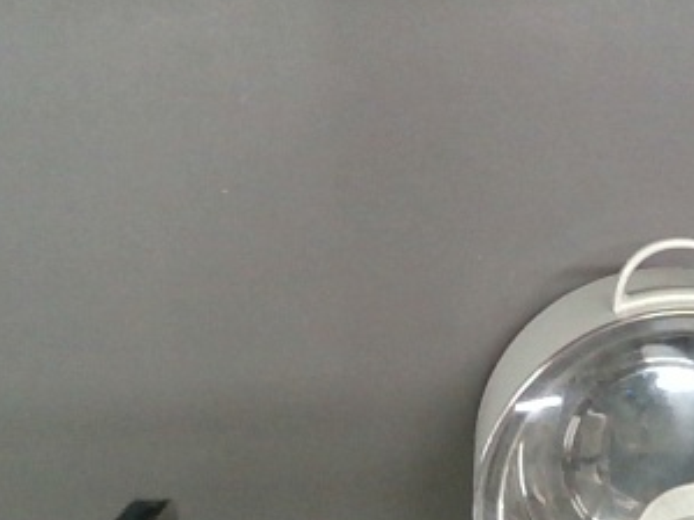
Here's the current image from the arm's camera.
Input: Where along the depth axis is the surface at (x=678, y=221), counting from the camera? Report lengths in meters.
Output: 0.581 m.
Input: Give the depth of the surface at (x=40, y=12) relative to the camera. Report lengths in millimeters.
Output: 639 mm.
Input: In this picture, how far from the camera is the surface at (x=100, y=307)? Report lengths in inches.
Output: 26.1 in.
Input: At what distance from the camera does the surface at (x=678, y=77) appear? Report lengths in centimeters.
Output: 56.6 cm.
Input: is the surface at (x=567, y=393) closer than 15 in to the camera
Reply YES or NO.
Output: NO.
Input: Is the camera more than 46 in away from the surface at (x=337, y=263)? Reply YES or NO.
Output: NO.
